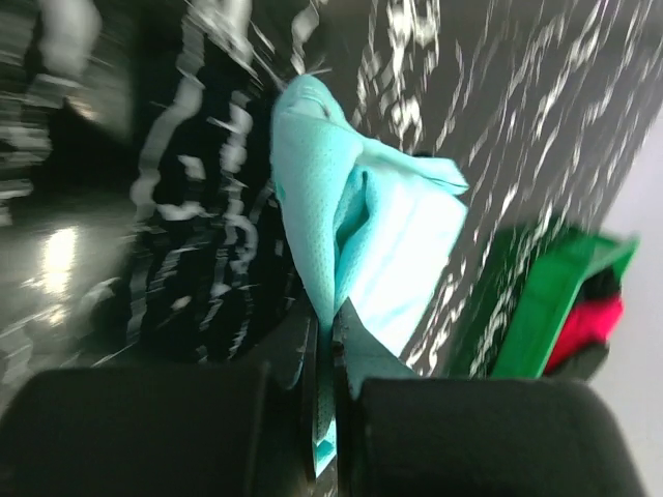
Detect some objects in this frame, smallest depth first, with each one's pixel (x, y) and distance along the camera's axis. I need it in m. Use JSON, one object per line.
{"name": "green plastic bin", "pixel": [553, 283], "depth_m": 0.493}
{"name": "black cloth", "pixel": [582, 366], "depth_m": 0.586}
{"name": "red cloth", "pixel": [587, 322], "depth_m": 0.588}
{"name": "black cloth", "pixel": [604, 285], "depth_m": 0.617}

